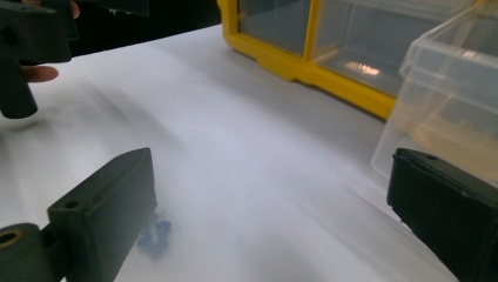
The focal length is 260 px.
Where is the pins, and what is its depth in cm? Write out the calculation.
Position in the image: (154, 232)
Edges: (146, 251), (166, 220)
Size in pixels = √((166 − 146)² + (251 − 220)²) = 37 px
Actual size ≈ 2.0 cm
Depth = focal length × actual size ÷ size in pixels = 260 × 2.0 ÷ 37 = 14.1 cm
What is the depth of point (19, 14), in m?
0.103
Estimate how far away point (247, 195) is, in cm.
17.0
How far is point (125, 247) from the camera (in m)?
0.072
